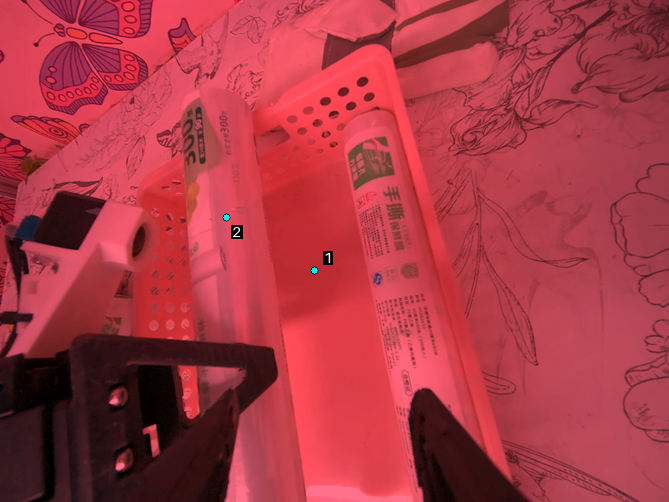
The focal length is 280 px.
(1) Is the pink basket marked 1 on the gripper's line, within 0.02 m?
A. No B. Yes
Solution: A. No
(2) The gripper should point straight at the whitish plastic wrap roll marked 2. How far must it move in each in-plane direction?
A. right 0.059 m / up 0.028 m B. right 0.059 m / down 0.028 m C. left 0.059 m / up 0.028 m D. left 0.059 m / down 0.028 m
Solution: C. left 0.059 m / up 0.028 m
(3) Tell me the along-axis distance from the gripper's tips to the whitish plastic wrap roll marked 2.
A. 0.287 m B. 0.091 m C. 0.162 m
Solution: B. 0.091 m
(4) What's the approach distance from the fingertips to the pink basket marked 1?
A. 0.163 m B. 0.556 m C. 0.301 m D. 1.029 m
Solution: A. 0.163 m
